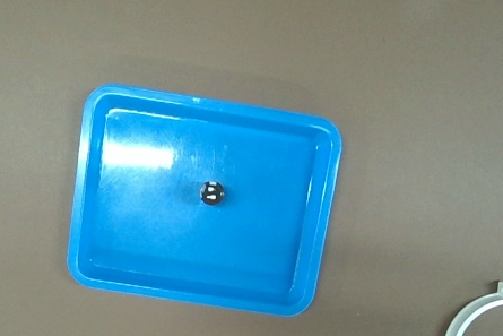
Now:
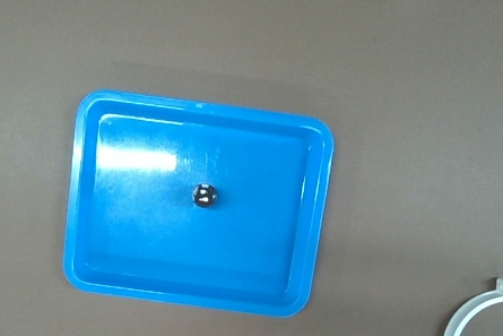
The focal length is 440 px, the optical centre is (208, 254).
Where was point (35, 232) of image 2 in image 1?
[39, 227]
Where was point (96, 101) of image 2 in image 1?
[104, 95]
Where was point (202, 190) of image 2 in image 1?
[210, 188]
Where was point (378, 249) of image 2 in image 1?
[382, 250]
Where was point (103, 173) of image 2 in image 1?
[109, 169]
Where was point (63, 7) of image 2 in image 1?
out of view
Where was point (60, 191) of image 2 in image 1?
[65, 186]
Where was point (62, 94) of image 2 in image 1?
[69, 87]
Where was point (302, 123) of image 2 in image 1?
[311, 123]
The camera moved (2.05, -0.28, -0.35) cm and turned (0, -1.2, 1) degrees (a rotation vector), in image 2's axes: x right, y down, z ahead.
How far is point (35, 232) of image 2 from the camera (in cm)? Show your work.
Same point in image 1: (39, 227)
Lens distortion: small
Without the rotation = (39, 227) rotated by (0, 1.2, -1) degrees = (49, 230)
Shift in x = 49 - 35 = 14 px
Pixels from centre = 49 - 208 = -159 px
Depth = (focal length * move right - pixels from centre * move ahead) / shift = (440 * 2.05 - (-159) * (-0.35)) / 14 = (902 - 55.65) / 14 = 846.35 / 14 = 60.5 cm
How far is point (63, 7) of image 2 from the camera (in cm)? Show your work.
Same point in image 1: out of view, so can't triangulate
Depth ≈ 56.6 cm
